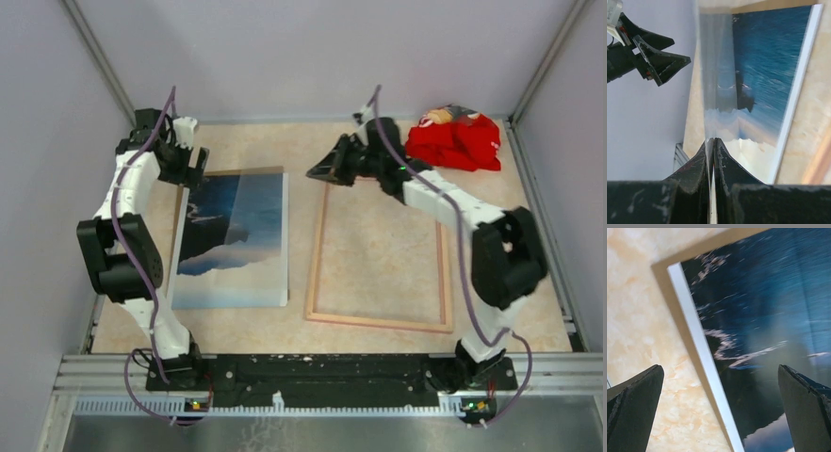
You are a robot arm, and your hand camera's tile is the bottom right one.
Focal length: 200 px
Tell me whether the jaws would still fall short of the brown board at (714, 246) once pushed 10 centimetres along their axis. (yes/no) yes
